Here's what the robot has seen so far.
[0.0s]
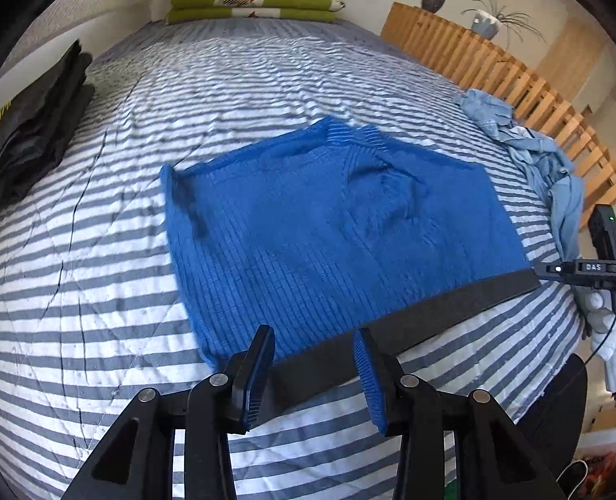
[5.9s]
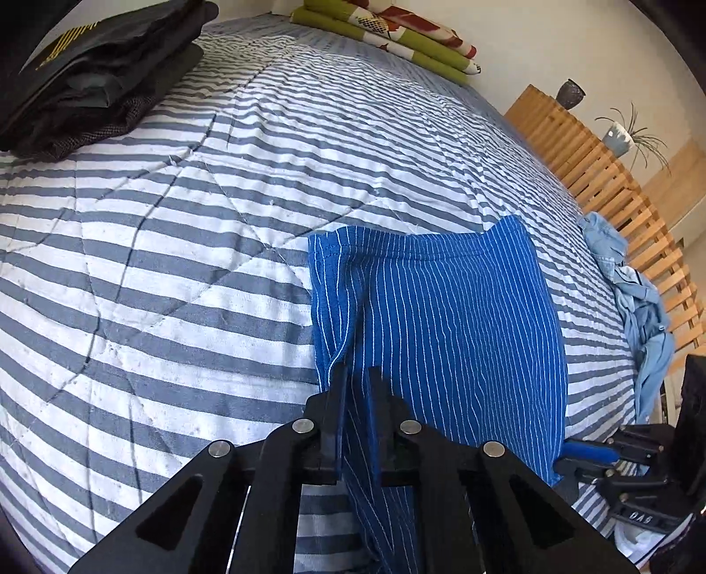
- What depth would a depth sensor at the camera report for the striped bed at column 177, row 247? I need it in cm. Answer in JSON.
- {"result_cm": 12.6}
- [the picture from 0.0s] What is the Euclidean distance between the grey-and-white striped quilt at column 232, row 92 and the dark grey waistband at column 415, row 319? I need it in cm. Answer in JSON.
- {"result_cm": 38.2}
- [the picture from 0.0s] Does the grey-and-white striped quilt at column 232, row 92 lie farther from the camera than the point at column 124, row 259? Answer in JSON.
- {"result": true}
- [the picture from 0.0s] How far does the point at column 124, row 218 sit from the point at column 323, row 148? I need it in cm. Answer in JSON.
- {"result_cm": 21.7}
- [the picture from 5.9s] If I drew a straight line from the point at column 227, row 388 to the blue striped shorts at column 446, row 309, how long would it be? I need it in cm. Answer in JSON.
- {"result_cm": 13.5}
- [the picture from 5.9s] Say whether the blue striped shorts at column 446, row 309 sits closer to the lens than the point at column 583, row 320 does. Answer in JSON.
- {"result": true}
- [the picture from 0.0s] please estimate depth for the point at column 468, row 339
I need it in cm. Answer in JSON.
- {"result_cm": 18.5}
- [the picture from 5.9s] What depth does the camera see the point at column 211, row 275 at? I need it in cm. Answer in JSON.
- {"result_cm": 12.8}
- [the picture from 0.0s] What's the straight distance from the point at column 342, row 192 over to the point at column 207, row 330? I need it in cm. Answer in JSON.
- {"result_cm": 16.8}
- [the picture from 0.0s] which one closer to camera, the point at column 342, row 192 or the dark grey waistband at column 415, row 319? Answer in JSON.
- {"result": "dark grey waistband at column 415, row 319"}
